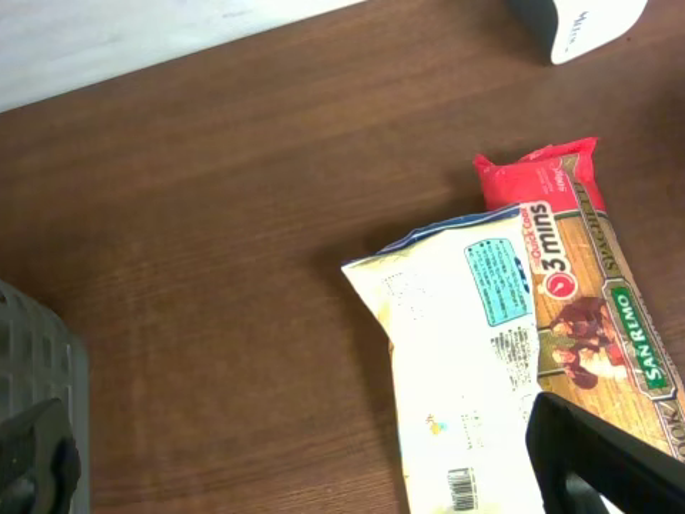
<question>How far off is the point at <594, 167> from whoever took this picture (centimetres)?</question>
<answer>40</answer>
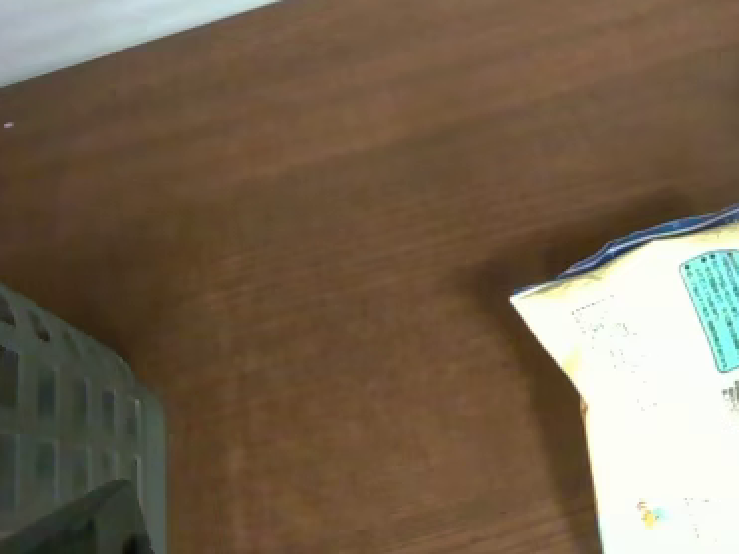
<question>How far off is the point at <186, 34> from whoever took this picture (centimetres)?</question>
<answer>52</answer>
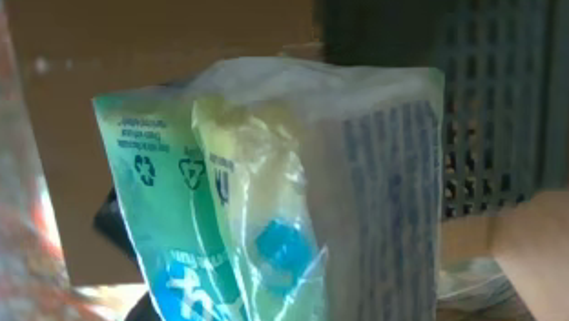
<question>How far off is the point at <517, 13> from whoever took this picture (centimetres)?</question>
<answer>63</answer>
